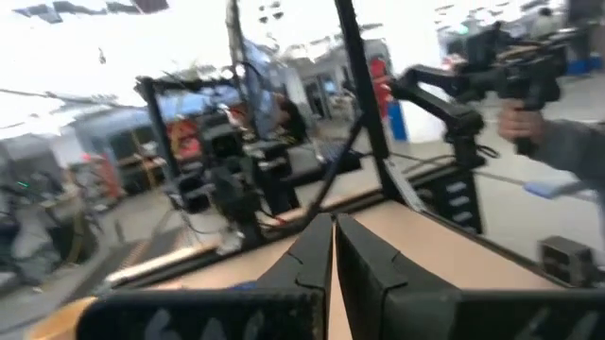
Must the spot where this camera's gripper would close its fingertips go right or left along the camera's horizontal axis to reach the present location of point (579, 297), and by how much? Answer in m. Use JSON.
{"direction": "right", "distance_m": 0.021}

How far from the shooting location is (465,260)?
1.671 feet

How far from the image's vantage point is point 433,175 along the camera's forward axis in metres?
0.768

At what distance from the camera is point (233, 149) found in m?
0.576

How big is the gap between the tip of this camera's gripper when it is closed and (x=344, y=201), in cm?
71.2

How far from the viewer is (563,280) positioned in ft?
1.286

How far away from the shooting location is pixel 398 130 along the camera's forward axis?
4.005m

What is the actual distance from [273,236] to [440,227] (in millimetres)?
376

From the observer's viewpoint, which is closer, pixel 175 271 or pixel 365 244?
pixel 365 244

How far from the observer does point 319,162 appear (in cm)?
107.7

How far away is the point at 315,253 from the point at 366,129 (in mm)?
677

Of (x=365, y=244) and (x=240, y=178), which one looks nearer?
(x=365, y=244)

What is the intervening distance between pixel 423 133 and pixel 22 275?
4.745 meters

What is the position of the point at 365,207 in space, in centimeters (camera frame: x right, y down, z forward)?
(15.7, 9.1, 79.7)

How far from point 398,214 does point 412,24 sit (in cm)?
356.3

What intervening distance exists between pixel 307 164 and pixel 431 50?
3.320 m

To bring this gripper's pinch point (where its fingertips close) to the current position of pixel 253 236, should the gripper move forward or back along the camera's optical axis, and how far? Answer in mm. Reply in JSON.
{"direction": "forward", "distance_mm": 615}

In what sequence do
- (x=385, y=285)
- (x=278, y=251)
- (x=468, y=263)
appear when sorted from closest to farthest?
(x=385, y=285)
(x=468, y=263)
(x=278, y=251)

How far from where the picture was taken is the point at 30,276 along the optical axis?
311.2cm

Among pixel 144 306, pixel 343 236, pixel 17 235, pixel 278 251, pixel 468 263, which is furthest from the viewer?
pixel 17 235

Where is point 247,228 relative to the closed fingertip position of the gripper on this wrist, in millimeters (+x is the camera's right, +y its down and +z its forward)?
(-146, 112, 610)

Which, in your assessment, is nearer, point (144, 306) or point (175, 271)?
point (144, 306)

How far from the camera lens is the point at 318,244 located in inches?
3.10

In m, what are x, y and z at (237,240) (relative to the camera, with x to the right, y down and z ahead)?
(-0.161, 0.163, 0.732)

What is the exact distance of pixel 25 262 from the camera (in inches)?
123.14

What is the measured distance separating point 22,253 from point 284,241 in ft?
12.577

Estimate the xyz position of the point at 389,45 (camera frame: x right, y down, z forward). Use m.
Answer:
(1.016, -1.517, 3.651)
